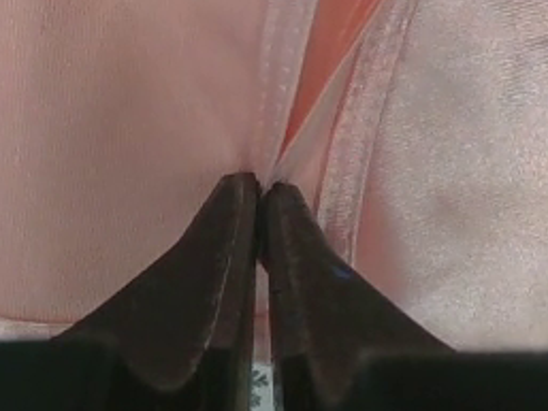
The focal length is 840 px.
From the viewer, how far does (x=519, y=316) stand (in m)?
0.19

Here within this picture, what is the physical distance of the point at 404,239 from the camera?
17.8 centimetres

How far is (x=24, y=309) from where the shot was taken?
0.589ft

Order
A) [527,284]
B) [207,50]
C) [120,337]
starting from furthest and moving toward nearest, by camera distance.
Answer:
[527,284] > [207,50] > [120,337]

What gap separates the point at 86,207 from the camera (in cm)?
16.6

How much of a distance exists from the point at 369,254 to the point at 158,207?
4.6 centimetres

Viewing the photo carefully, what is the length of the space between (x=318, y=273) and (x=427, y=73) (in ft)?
0.24

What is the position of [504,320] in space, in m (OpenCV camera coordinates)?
(0.051, 0.025, 0.191)

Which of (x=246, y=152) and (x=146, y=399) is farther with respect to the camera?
(x=246, y=152)

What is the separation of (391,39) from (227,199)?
1.90 inches

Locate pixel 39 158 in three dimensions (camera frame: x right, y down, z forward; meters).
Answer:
(-0.045, -0.009, 0.161)

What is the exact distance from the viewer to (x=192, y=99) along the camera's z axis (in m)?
0.15

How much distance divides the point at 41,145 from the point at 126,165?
17 millimetres

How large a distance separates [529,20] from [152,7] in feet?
0.23

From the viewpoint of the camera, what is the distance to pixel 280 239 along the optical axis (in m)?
0.11

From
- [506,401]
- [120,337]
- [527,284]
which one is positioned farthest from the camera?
[527,284]

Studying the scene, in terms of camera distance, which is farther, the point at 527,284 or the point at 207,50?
the point at 527,284

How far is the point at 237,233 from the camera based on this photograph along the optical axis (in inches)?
4.56

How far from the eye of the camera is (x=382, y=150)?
0.17 meters

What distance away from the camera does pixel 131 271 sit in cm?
17.2

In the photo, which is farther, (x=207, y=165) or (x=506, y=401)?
(x=207, y=165)

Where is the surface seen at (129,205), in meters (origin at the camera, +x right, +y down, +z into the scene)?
(-0.028, 0.000, 0.165)
